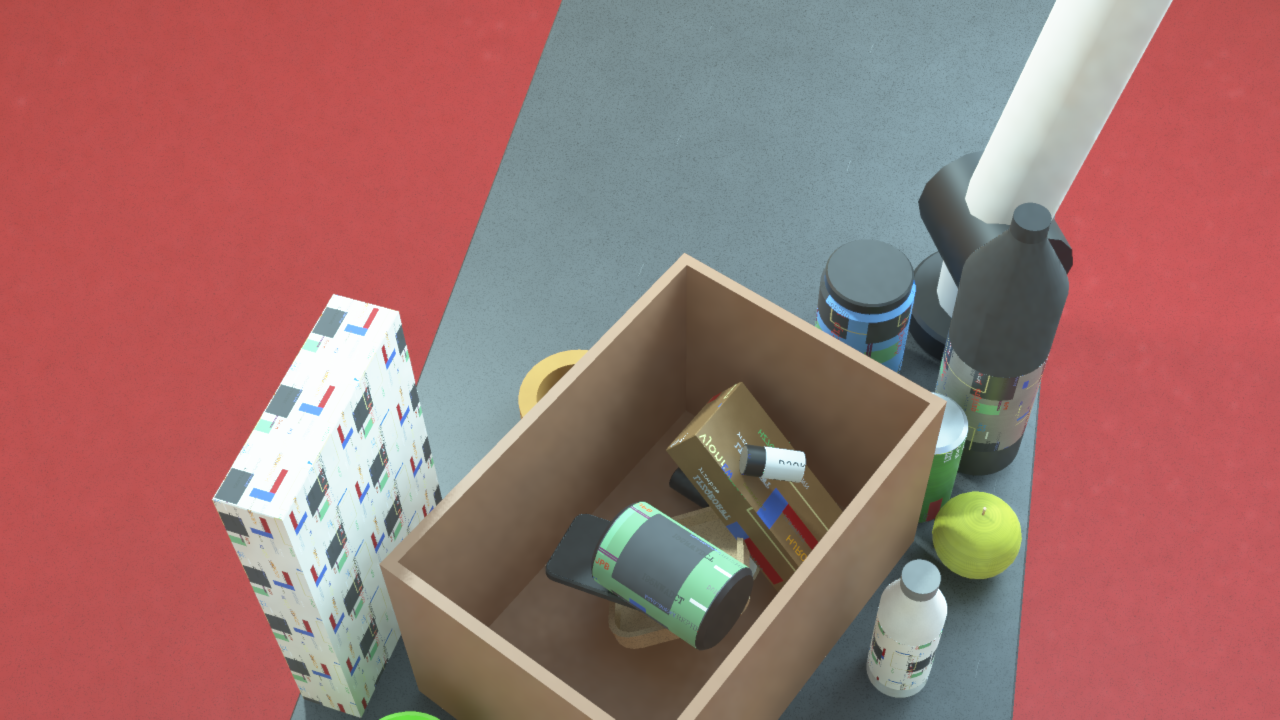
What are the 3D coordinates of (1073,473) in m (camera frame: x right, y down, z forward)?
(0.701, 0.184, 2.509)

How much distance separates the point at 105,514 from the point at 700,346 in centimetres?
145.6

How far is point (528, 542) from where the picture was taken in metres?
1.341

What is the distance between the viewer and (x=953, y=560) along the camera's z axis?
4.423ft

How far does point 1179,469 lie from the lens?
2.509m

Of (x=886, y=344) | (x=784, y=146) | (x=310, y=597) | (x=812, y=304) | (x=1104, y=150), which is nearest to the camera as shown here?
(x=310, y=597)

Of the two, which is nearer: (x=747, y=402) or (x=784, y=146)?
(x=747, y=402)

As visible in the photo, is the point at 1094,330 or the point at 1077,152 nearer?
the point at 1077,152

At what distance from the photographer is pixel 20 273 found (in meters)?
2.810

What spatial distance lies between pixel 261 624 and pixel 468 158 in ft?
3.325

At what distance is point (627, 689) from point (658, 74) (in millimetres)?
763

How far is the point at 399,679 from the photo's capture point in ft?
4.388

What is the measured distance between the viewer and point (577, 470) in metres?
1.351

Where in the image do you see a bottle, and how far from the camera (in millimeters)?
(907, 631), 1226 millimeters

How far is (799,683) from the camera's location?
4.289 ft

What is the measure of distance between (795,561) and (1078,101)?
17.66 inches

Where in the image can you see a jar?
(868, 299)

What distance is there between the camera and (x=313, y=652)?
4.044 feet

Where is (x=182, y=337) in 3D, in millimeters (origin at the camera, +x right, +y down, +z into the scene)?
(-800, -39, 2714)
